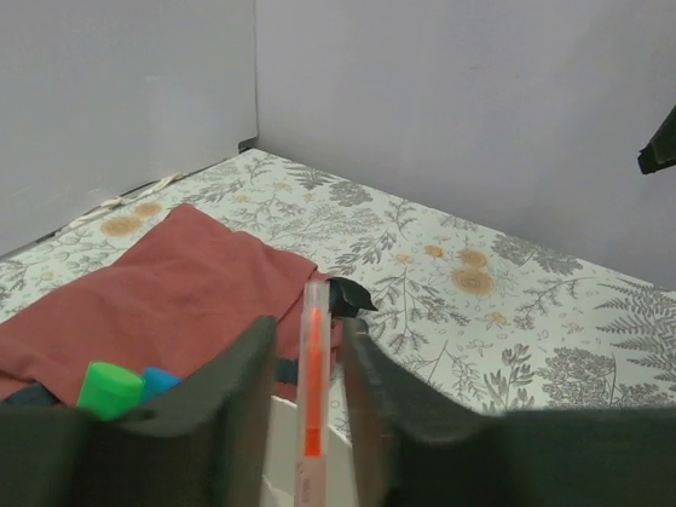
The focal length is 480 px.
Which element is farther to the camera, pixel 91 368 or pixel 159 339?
pixel 159 339

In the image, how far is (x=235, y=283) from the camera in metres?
0.374

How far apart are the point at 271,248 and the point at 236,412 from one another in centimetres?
35.2

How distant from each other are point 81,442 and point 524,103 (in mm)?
550

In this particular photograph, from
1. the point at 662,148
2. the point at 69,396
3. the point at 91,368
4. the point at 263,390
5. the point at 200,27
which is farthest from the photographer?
the point at 200,27

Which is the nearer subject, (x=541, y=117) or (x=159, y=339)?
(x=159, y=339)

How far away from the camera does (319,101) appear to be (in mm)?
639

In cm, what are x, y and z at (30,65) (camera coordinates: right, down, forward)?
(-28.2, -17.3, 42.3)

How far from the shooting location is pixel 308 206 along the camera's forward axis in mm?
547

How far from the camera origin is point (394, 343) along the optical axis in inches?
14.74

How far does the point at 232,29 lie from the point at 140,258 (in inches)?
14.81

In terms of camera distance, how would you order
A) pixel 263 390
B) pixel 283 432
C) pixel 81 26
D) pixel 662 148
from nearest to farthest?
1. pixel 263 390
2. pixel 283 432
3. pixel 662 148
4. pixel 81 26

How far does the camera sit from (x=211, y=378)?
9.2 cm

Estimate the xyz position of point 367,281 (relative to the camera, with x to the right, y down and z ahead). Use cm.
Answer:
(2.6, 2.6, 43.8)

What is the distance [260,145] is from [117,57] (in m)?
0.262

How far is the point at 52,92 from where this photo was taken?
448mm

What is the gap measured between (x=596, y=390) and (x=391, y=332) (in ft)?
0.509

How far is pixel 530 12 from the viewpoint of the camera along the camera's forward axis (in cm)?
47.6

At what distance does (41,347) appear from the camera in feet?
0.955

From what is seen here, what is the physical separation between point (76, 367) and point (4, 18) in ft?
1.034

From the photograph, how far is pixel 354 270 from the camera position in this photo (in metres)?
0.451

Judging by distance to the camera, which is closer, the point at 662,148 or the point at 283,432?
the point at 283,432

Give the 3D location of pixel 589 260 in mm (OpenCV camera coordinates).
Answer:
(278, 8, 537)
